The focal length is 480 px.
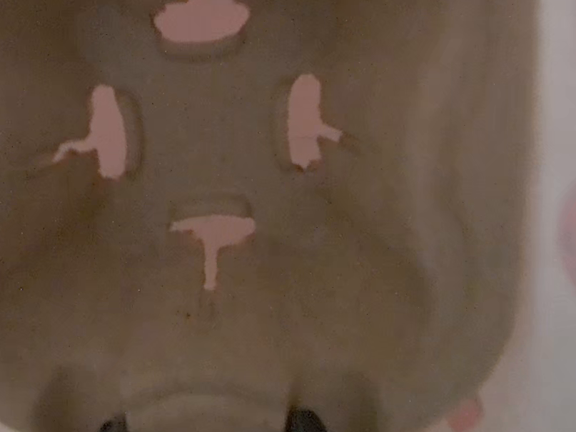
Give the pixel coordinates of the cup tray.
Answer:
(193, 128)

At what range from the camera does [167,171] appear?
0.124 m

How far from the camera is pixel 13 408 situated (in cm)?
9.4

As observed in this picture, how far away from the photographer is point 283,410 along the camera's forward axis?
0.311ft

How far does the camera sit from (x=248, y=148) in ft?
0.409

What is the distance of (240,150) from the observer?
0.125 meters

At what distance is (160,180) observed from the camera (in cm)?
12.4
